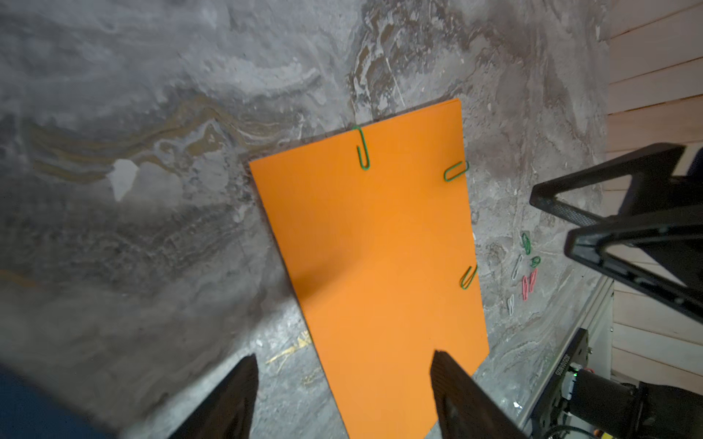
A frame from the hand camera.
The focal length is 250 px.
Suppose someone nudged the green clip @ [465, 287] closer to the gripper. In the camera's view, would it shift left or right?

left

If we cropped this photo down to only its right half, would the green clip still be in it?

yes

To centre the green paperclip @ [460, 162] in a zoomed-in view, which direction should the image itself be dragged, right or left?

left

